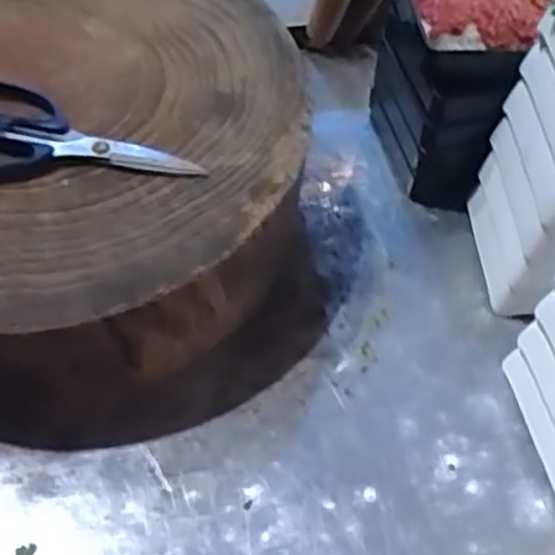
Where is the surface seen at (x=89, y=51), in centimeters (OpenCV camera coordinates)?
(-14.6, -17.6, 56.8)

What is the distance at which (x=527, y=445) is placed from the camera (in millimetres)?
529

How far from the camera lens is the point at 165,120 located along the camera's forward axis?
53.0 cm

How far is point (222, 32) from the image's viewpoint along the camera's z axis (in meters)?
0.594

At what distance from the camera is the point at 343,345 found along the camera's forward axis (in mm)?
568

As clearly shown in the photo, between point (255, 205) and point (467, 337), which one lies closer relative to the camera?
point (255, 205)

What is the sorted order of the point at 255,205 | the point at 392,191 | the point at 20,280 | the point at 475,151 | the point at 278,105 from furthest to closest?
1. the point at 392,191
2. the point at 475,151
3. the point at 278,105
4. the point at 255,205
5. the point at 20,280

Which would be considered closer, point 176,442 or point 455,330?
point 176,442

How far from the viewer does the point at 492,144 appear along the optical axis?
0.602 m

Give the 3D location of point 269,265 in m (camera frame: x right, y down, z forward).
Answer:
(-0.007, -0.010, 0.581)

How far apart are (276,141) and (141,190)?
4.02 inches

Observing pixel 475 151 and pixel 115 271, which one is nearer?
pixel 115 271

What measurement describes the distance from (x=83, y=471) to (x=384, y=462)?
0.204 meters

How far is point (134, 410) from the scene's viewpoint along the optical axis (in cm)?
52.5

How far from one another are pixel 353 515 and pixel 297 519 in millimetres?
37

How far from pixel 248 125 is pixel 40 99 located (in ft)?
0.495

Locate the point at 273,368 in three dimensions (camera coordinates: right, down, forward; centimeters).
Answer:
(-0.4, 6.7, 54.9)

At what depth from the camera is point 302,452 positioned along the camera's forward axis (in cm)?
51.3

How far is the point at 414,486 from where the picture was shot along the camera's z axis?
50.7cm

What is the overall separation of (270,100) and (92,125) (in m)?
0.132

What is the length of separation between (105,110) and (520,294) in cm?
33.7

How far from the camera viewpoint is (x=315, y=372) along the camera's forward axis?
1.807 ft

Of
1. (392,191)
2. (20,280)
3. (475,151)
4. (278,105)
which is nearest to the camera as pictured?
(20,280)
